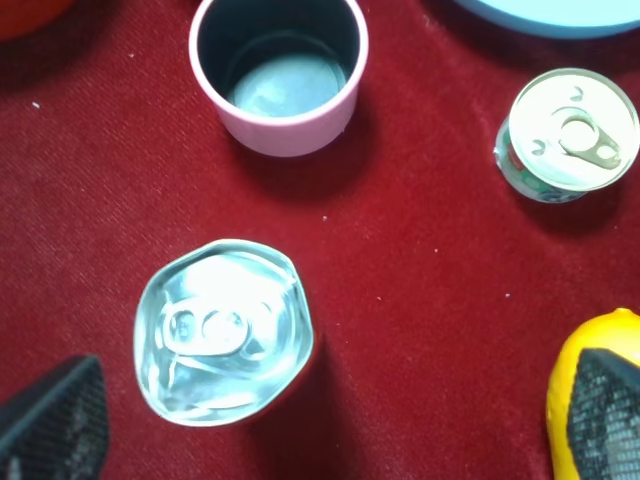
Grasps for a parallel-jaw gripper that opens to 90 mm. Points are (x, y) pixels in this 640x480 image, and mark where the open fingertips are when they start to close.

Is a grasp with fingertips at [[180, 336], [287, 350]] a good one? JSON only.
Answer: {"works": false, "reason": "too_narrow"}

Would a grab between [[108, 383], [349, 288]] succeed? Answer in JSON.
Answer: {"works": true}

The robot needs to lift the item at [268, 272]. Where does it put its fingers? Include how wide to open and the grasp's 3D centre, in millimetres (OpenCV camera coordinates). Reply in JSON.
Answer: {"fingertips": [[183, 451], [279, 229]], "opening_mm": 79, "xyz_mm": [-29, 31, 203]}

